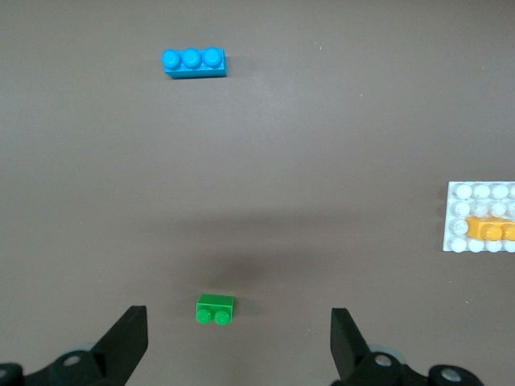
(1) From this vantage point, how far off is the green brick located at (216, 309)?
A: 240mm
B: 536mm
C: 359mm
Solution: B
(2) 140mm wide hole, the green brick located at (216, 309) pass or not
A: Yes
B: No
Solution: A
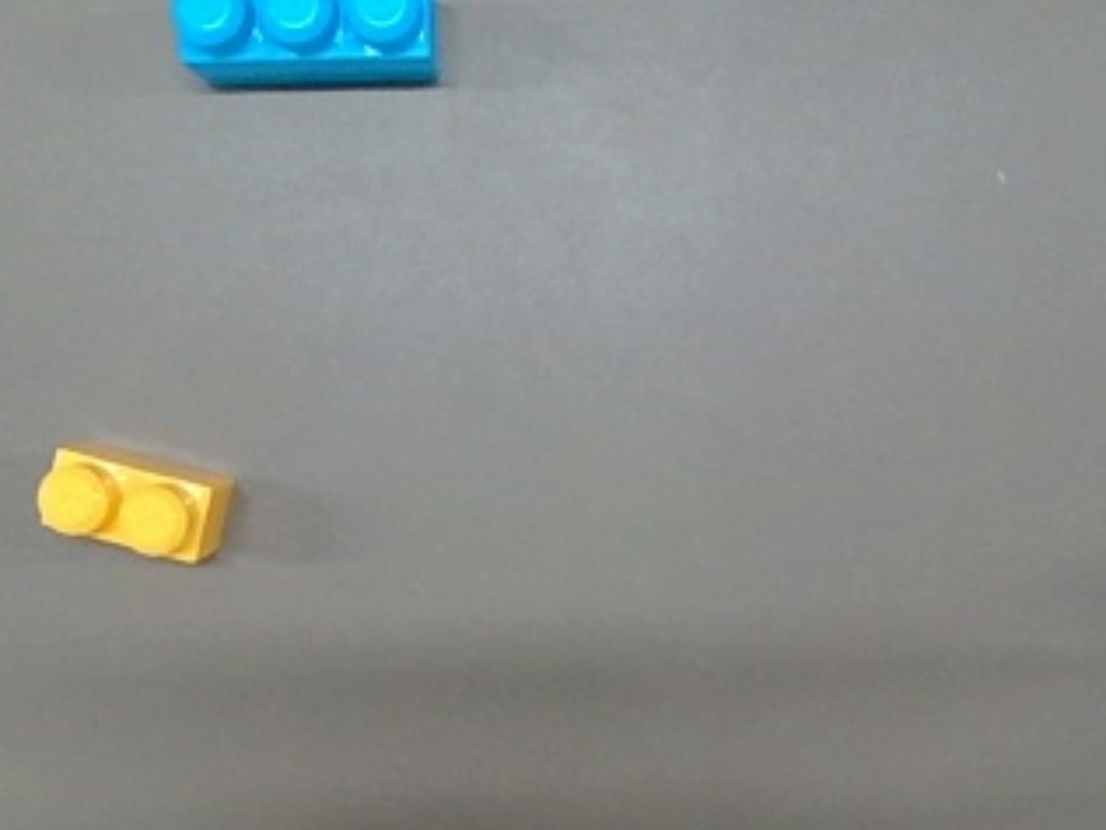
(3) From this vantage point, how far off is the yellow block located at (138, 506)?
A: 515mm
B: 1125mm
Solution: A
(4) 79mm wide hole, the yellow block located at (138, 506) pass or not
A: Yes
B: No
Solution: A
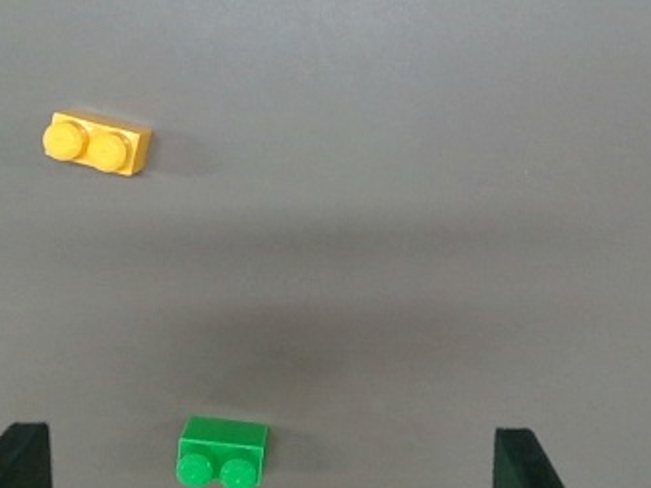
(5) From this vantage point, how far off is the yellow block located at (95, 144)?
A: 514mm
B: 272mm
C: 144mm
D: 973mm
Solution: A
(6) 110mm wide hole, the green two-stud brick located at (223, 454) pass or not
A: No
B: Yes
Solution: B
